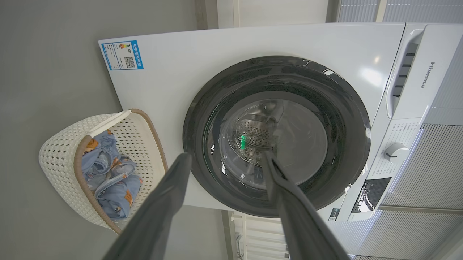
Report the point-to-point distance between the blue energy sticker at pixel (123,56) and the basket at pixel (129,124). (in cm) 17.2
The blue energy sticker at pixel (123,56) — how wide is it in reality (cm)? 6.5
